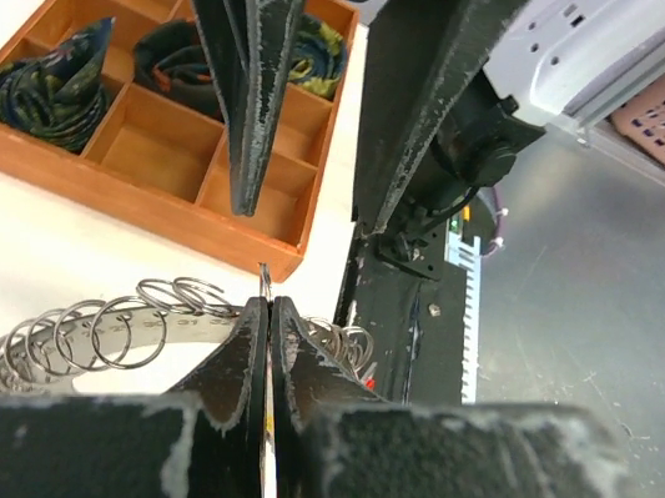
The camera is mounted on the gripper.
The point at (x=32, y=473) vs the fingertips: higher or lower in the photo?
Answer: lower
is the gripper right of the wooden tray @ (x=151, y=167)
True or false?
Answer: true
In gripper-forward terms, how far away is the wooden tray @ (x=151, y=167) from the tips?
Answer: 0.222 metres
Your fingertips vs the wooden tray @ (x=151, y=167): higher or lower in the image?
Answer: lower
